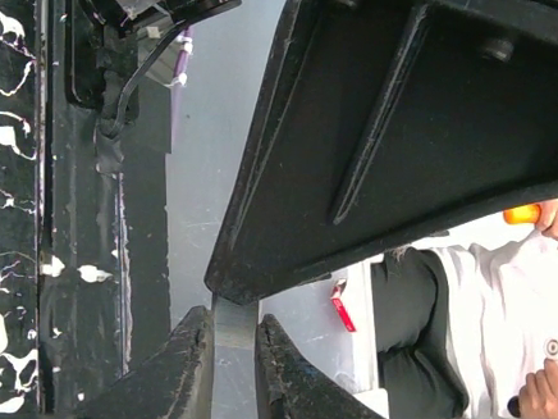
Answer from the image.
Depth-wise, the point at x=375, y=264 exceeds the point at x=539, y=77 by 87.2cm.
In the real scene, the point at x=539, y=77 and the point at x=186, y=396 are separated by 8.4cm, point to point.
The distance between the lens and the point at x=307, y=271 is 12.9cm.
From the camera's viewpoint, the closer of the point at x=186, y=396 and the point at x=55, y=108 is the point at x=186, y=396.
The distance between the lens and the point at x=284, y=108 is 12.1cm.
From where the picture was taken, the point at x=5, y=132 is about 36.6cm away.
